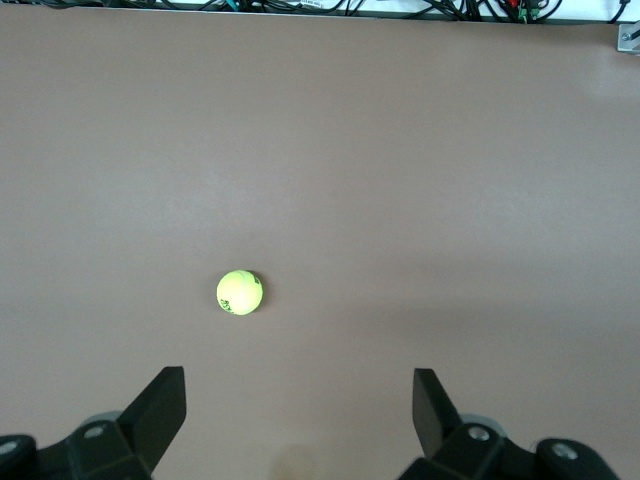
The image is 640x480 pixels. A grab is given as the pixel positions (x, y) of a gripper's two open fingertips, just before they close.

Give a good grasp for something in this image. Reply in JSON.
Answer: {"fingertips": [[224, 268], [260, 312]]}

